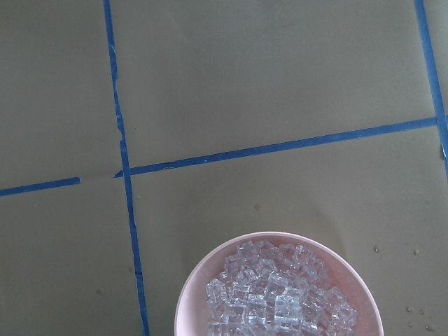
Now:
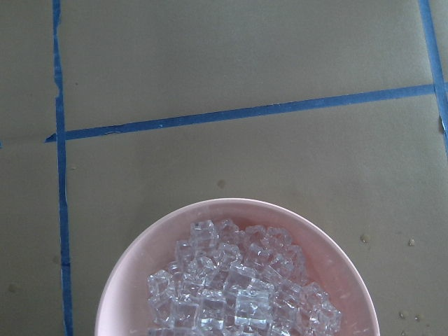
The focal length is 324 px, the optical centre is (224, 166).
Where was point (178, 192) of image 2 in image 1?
[222, 215]
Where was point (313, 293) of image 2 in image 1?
[335, 295]
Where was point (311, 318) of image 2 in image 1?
[333, 314]
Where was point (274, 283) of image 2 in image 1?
[303, 289]
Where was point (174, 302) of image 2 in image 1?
[227, 303]
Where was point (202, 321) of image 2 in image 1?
[249, 318]
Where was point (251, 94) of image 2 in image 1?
[278, 132]
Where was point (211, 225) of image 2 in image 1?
[252, 245]
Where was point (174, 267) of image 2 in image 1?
[225, 276]
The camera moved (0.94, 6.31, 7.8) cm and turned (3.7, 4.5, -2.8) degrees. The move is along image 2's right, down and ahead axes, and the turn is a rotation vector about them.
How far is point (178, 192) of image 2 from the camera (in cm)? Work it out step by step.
Match in image 1: (222, 215)
Lens distortion: small
Without the rotation = (222, 215) rotated by (-3.7, -4.5, 2.8) degrees = (193, 236)
Parallax in y = 236 - 192 = 44 px
Pixels from centre = 236 - 166 = 70 px
Depth = (focal length · move down - pixels from centre · move ahead) / parallax = (324 · 6.31 - 70 · 7.8) / 44 = (2044.44 - 546) / 44 = 1498.44 / 44 = 34.1 cm
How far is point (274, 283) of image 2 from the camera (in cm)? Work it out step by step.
Match in image 1: (303, 289)
Lens distortion: small
Without the rotation = (303, 289) rotated by (-3.7, -4.5, 2.8) degrees = (272, 315)
Parallax in y = 315 - 283 = 32 px
Pixels from centre = 315 - 166 = 149 px
Depth = (focal length · move down - pixels from centre · move ahead) / parallax = (324 · 6.31 - 149 · 7.8) / 32 = (2044.44 - 1162.2) / 32 = 882.24 / 32 = 27.6 cm
